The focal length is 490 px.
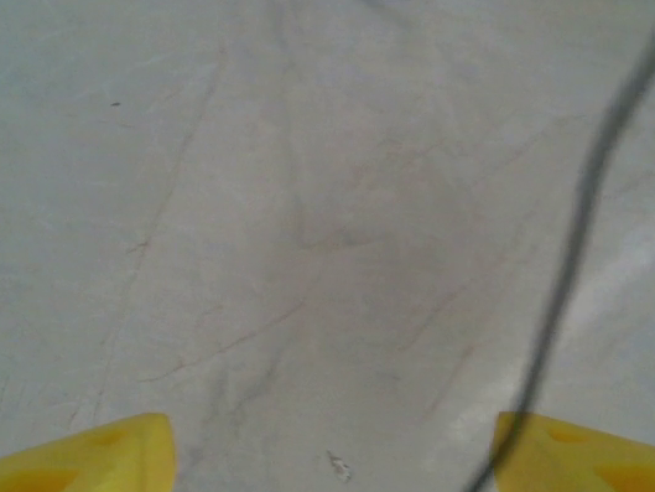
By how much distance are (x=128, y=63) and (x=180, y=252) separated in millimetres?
56

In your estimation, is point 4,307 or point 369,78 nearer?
point 369,78

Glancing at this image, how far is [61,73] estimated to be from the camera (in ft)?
0.465

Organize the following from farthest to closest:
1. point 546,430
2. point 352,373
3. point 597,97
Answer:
1. point 352,373
2. point 597,97
3. point 546,430

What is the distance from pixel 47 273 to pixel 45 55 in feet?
0.216

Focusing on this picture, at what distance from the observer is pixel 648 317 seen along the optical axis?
0.130m

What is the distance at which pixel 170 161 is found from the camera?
14.2 cm

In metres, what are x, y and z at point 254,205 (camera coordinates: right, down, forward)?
(-0.021, -0.012, 0.140)

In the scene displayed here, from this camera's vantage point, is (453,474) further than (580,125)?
Yes

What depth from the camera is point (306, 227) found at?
0.139m

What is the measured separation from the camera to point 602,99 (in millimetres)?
123

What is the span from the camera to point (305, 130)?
0.135 m

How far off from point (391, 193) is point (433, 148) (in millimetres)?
17

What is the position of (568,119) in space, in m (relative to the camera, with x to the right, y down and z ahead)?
(0.062, -0.033, 0.125)

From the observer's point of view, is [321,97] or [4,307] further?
[4,307]

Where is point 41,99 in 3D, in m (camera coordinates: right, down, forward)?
(-0.085, -0.043, 0.144)

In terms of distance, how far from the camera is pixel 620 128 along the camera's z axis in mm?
124

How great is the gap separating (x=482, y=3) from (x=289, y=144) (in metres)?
0.061

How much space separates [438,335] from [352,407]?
35mm

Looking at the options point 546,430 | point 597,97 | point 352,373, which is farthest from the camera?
point 352,373

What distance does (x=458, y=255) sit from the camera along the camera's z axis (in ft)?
0.442

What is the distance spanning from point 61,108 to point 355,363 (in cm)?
11.5

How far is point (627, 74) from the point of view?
0.121 meters
